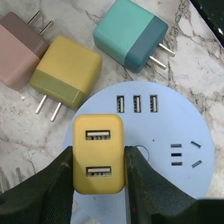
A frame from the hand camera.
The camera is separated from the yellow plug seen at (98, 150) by 13.1 cm.
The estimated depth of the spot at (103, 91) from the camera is 18.9 cm.
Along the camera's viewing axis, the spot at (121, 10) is 20.3 cm out.
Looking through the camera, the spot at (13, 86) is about 20.1 cm away.
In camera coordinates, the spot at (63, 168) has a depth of 11.3 cm.
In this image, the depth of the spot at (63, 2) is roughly 23.0 cm.
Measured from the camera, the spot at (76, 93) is 19.3 cm away.
